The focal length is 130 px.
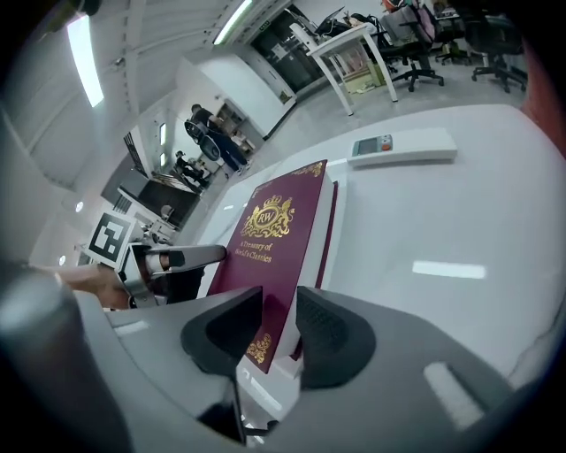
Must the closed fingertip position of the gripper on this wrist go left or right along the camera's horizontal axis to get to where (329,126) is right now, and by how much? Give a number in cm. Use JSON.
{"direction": "right", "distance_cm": 57.2}

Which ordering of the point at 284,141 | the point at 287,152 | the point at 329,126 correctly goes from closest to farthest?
the point at 329,126 < the point at 287,152 < the point at 284,141

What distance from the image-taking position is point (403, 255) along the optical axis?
97 mm

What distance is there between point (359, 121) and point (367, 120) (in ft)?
0.282

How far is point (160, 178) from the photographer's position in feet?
15.275

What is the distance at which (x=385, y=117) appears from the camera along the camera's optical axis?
0.790 meters

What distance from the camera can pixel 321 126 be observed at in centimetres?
142.4

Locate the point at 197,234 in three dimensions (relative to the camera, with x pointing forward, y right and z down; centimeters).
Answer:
(269.5, -183.8, 25.9)

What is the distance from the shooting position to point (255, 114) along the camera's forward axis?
2588 mm

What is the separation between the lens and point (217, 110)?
242.2 centimetres

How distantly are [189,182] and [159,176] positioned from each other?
2426mm

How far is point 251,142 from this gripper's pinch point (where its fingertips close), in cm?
330.5

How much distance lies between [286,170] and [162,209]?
16.214 feet

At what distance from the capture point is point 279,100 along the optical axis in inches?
121.38

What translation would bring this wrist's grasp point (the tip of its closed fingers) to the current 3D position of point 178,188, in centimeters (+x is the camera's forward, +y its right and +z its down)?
(480.0, -444.4, -159.1)

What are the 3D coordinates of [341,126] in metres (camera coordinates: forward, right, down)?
(1.140, 0.639, -1.012)

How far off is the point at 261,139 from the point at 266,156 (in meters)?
1.138

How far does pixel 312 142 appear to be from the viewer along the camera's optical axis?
1.337 m

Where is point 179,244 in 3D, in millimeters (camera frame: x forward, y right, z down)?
(2574, -2278, 481)

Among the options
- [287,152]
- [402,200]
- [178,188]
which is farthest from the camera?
[178,188]

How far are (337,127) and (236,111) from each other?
244.7cm

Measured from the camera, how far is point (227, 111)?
237.8 centimetres

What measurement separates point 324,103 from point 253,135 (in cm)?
165.8

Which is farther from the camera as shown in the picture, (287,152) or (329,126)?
(287,152)

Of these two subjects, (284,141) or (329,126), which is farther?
(284,141)

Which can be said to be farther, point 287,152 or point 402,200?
point 287,152
